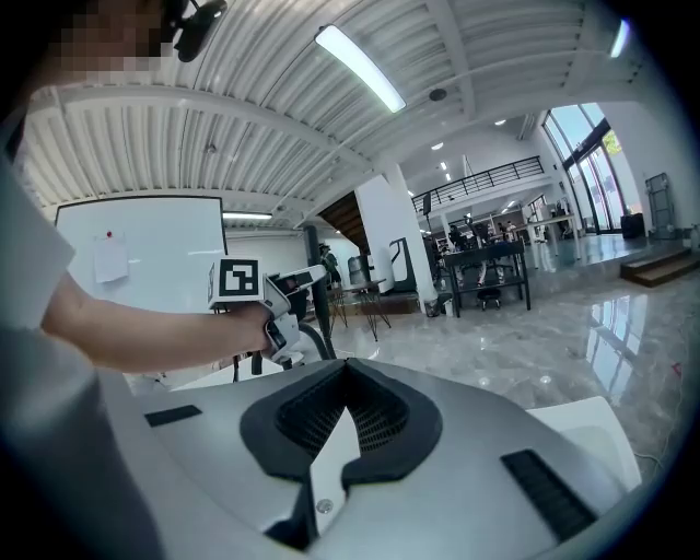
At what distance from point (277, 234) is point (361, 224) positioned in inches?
94.63

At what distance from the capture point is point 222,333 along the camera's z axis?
181mm

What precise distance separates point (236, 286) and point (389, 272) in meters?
3.435

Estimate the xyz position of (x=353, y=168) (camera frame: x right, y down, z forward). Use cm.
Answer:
(13.8, -213.2, 291.4)

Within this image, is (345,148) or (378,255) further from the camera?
(378,255)

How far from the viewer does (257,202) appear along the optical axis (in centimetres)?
297.0

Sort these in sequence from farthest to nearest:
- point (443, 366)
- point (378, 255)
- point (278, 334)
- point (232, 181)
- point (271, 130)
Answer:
1. point (378, 255)
2. point (232, 181)
3. point (271, 130)
4. point (443, 366)
5. point (278, 334)

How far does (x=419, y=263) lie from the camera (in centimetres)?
255.3

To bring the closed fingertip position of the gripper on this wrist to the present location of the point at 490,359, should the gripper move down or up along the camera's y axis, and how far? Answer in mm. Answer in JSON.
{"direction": "down", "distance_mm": 634}

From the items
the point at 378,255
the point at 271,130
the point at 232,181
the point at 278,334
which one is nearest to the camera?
the point at 278,334

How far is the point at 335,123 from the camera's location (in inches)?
68.03

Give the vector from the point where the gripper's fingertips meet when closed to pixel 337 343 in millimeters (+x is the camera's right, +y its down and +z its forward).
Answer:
(-131, 928, 2215)

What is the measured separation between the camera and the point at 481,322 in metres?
1.647

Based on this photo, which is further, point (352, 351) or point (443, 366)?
point (352, 351)

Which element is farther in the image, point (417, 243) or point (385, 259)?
point (385, 259)

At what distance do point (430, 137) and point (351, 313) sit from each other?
12.066 ft

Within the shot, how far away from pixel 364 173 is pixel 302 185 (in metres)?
1.289

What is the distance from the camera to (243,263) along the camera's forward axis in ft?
0.666

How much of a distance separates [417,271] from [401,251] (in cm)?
67.1

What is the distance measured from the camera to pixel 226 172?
77.73 inches

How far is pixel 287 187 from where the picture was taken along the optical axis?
9.859 feet

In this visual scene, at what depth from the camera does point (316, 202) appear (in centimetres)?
376.6

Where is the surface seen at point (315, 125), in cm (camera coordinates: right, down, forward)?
(-41.0, -199.5, 169.5)

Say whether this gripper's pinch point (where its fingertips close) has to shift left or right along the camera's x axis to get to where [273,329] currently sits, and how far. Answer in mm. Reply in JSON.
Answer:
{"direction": "left", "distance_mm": 100}

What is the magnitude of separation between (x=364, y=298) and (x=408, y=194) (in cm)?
227.0

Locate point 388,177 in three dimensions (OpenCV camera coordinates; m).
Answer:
(0.742, -1.760, 2.620)

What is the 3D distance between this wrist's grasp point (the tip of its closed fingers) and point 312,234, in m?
0.262
